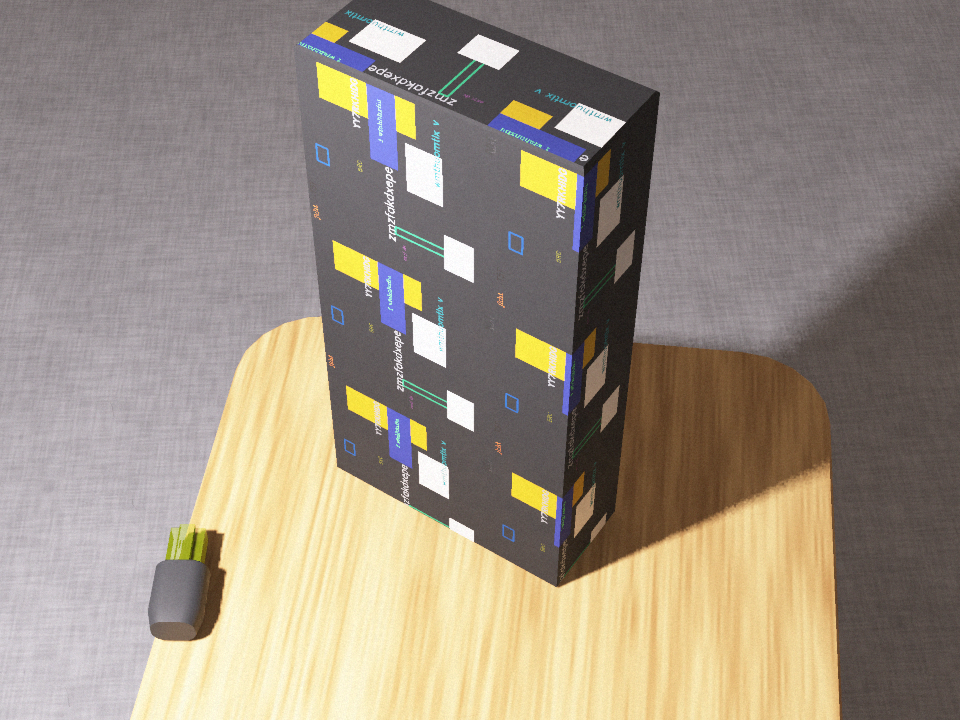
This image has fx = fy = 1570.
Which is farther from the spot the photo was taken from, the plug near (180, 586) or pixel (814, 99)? I'd go with pixel (814, 99).
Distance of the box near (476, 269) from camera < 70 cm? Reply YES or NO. YES
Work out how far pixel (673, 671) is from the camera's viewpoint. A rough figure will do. It's 50 cm away.
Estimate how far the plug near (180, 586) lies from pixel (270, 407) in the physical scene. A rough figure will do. 9 cm or so.
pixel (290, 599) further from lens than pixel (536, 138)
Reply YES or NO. YES
